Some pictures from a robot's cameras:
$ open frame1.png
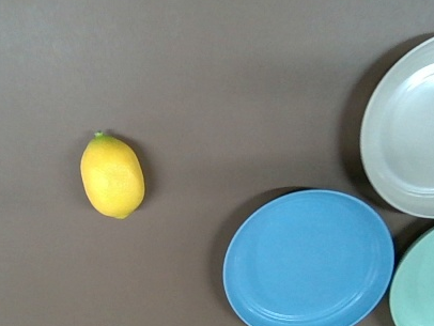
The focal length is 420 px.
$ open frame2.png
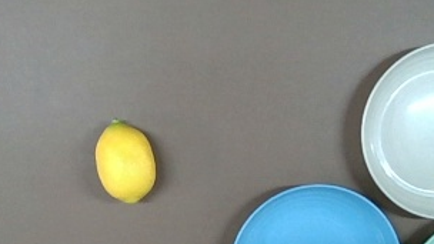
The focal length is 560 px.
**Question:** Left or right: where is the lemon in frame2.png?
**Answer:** left

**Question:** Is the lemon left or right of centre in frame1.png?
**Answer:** left

